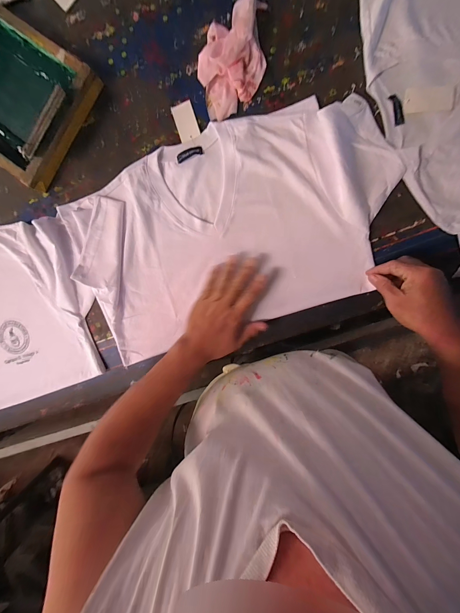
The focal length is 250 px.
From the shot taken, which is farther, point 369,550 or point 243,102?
point 243,102

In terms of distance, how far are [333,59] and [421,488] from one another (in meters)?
0.602

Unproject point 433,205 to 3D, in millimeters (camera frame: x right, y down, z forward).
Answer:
(345, -174, 409)

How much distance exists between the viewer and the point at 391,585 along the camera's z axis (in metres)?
0.158

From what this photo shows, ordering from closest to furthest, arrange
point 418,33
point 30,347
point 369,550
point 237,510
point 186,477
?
point 369,550 < point 237,510 < point 186,477 < point 418,33 < point 30,347

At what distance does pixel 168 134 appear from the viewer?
445mm

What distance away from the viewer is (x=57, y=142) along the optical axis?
1.420ft

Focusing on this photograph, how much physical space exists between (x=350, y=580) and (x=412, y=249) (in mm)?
449

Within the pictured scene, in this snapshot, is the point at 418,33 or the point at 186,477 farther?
the point at 418,33

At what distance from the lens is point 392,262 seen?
1.271ft

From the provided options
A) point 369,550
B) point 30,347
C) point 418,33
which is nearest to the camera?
point 369,550

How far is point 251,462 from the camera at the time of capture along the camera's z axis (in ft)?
0.846

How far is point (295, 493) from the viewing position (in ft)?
0.707

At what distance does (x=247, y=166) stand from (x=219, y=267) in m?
0.187

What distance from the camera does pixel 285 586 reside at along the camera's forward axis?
17.4 centimetres

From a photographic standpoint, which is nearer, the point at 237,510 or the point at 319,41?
the point at 237,510

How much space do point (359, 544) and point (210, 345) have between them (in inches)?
11.26

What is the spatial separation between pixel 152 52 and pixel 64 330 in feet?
1.854

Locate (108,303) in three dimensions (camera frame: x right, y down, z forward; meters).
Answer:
(-0.237, -0.008, 0.477)

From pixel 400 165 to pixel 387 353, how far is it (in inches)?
44.37

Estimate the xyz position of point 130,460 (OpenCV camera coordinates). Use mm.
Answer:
(-147, 225, 373)

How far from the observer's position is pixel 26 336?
530mm

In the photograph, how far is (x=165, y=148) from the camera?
44.3 centimetres
